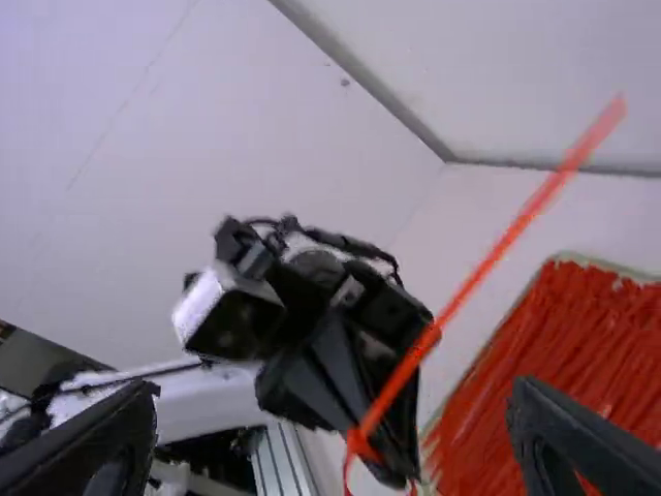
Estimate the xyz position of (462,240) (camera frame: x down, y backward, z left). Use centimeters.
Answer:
(-2.3, -75.6, -24.3)

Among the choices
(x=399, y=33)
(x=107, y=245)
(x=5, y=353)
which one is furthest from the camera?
(x=5, y=353)

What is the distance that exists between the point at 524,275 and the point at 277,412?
490mm

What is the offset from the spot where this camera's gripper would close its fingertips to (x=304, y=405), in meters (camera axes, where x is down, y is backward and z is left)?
(0.053, -0.136, 0.017)

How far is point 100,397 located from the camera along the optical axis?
31.6 cm

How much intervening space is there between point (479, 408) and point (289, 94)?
25.58 inches

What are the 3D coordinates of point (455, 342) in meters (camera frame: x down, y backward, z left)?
(0.140, -0.630, -0.193)

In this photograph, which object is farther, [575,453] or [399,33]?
[399,33]

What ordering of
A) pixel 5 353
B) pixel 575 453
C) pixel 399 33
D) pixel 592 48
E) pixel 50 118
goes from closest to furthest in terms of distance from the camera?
pixel 575 453 < pixel 592 48 < pixel 399 33 < pixel 50 118 < pixel 5 353

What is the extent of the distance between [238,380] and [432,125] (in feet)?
2.38

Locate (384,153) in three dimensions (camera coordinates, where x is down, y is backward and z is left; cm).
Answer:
(-21.9, -89.5, -11.7)

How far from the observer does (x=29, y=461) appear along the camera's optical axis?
61mm

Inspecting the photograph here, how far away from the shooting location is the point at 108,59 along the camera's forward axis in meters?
0.70

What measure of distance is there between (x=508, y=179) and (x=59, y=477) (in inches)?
31.34

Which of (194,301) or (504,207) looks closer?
(194,301)

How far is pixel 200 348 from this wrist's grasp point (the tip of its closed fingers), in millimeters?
115

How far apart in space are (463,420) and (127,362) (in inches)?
26.36

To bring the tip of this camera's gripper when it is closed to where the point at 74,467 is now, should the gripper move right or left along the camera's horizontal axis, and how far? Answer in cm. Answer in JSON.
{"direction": "left", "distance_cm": 4.4}

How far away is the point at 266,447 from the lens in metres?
0.82

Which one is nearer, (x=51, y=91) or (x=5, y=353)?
(x=51, y=91)

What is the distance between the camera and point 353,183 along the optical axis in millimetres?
890

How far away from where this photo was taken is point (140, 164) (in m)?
0.75

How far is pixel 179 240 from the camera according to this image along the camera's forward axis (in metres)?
0.81

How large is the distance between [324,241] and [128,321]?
700mm

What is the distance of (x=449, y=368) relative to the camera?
2.007 feet

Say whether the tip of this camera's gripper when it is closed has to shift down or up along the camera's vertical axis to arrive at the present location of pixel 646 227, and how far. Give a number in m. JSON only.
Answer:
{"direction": "up", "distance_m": 0.066}

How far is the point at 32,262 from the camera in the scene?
0.74 metres
